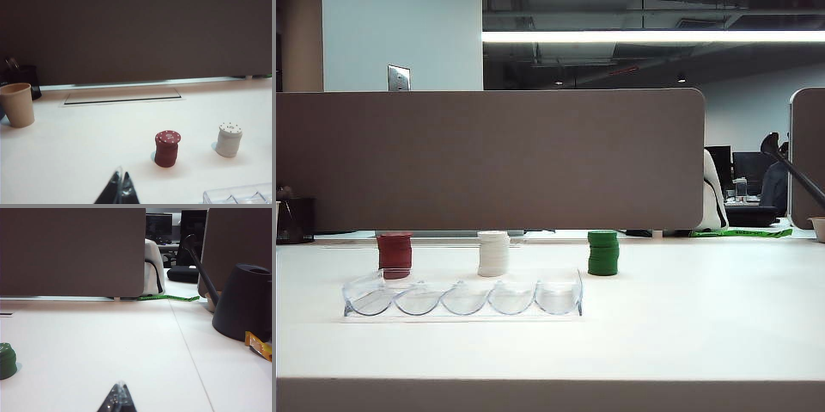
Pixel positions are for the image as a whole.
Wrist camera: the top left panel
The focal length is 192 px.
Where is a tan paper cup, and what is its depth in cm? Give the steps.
Pixel: (17, 105)
Edges: (14, 83), (19, 127)
Size in the image = √((19 − 14)² + (127 − 83)²) = 44 px
True size ≈ 11.4 cm
Distance from the camera = focal length × true size ÷ size in the image = 192 × 11.4 ÷ 44 = 49.7 cm
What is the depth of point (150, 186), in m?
0.31
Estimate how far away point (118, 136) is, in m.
0.44
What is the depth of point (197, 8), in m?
0.63
